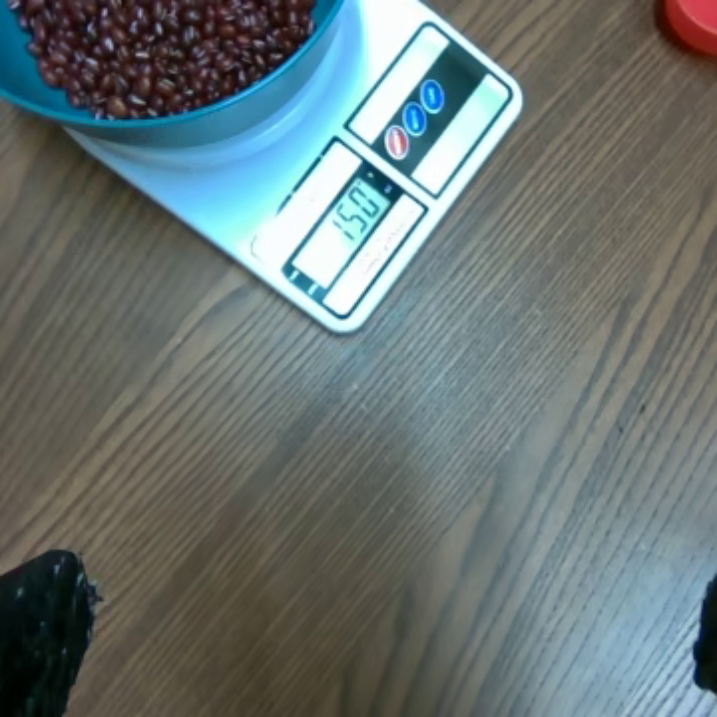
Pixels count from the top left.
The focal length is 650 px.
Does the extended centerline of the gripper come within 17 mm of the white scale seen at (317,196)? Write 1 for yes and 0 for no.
0
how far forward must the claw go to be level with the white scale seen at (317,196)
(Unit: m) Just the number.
0.23
